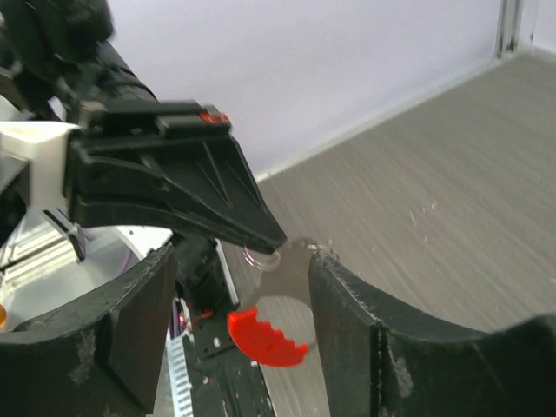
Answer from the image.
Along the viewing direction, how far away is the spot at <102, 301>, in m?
0.089 metres, roughly.
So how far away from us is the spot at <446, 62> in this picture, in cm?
I'd say 84.4 centimetres.
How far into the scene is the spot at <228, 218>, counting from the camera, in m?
That's 0.218 metres.
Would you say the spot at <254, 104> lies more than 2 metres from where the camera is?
no
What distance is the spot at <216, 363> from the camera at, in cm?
Somewhere near 51.2 centimetres.
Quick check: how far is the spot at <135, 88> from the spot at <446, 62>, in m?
~0.792 metres
